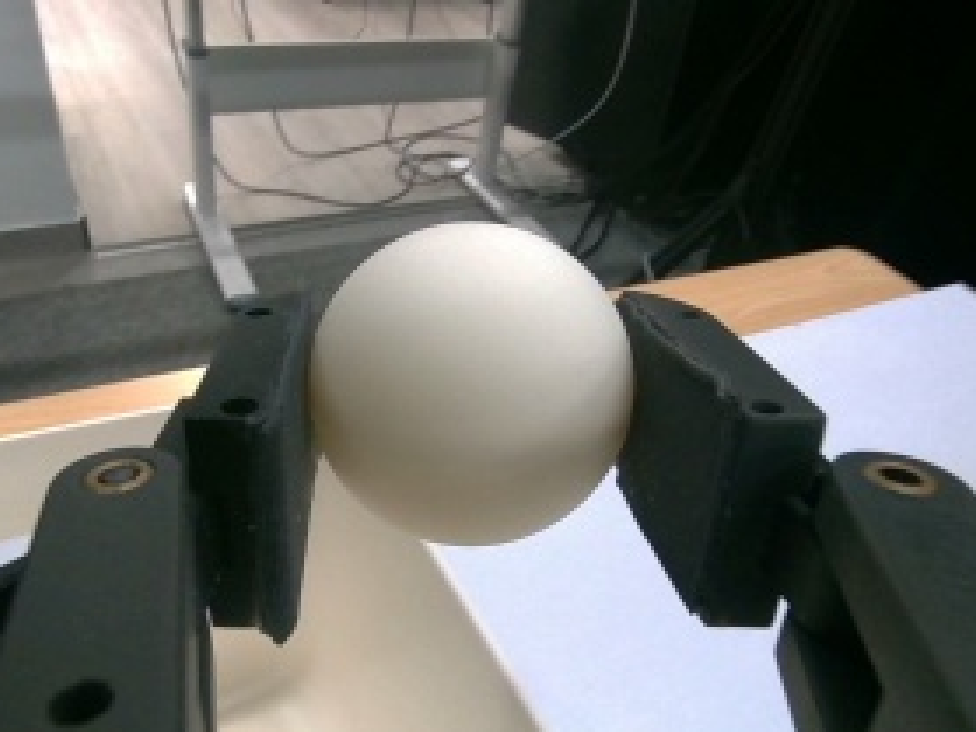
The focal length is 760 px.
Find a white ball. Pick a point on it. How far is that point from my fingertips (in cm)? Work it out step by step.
Where the fingertips would meet: at (449, 387), depth ≈ 10.8 cm
White ball: at (470, 376), depth ≈ 10.1 cm
Ahead = object depth − fingertip depth = 10.1 − 10.8 = -0.7 cm
Right of the fingertips ≈ 0.2 cm
Down from the fingertips ≈ -0.1 cm
Distance = √(ahead² + right² + down²) = √((-0.7)² + 0.2² + (-0.1)²) = 0.7 cm
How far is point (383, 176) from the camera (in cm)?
226.8
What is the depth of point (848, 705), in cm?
7.2
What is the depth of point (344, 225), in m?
2.034
